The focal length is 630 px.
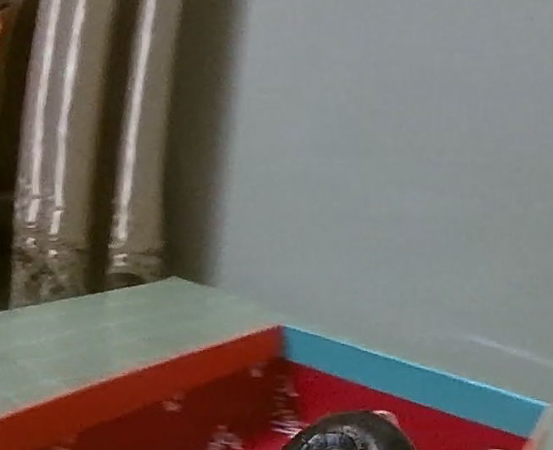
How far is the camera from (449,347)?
555 millimetres

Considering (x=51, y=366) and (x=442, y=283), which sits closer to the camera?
(x=51, y=366)

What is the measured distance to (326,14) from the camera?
641 millimetres

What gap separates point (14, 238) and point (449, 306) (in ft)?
1.685

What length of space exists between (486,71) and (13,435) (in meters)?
0.470

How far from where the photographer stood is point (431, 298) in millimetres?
567

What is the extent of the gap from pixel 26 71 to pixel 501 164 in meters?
0.621

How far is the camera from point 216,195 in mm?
744

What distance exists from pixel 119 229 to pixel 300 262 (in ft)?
0.681

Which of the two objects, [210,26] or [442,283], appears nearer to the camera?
[442,283]

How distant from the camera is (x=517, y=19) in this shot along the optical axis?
1.672 ft

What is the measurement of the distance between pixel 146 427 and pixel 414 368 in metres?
0.144

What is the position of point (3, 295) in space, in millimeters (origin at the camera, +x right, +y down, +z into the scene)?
(-365, 83, 794)

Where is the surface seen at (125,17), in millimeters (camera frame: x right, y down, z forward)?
(-175, -241, 696)

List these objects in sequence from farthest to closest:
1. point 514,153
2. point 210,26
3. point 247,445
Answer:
point 210,26, point 514,153, point 247,445

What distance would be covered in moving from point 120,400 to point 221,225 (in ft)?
1.545

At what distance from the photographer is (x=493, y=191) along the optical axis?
1.733 feet

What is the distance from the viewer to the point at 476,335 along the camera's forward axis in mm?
539

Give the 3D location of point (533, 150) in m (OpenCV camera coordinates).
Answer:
(0.213, -0.067, 0.504)

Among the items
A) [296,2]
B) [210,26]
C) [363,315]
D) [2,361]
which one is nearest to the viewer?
[2,361]

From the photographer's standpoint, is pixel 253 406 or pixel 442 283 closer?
pixel 253 406

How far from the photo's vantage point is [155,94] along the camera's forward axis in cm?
69.3

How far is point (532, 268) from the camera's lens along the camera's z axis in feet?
1.656
